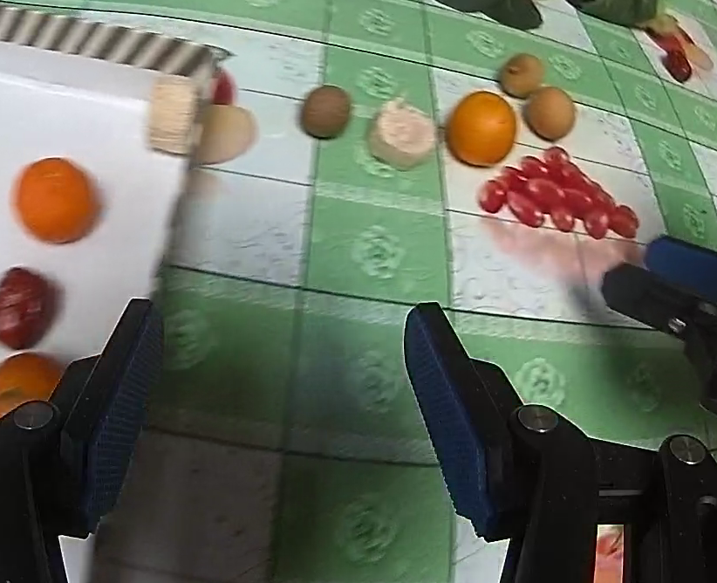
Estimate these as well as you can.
> Camera distance of the kiwi at column 325, row 111 (cm)? Roughly is fine.
~22 centimeters
> Tell me which of pixel column 205, row 190 and the dark red fruit at column 20, row 306 is more distant from the lens.
Pixel column 205, row 190
> Straight-line distance, the kiwi at column 325, row 111 to the dark red fruit at column 20, row 306 (cm)? Roughly is fine.
~14 centimeters
> Find the distance between pixel column 350, row 357 and the camera. (in cm) Roughly is fine.
~19 centimeters
> Is pixel column 586, row 331 or is pixel column 122, row 259 the farther one from the camera?
Pixel column 586, row 331
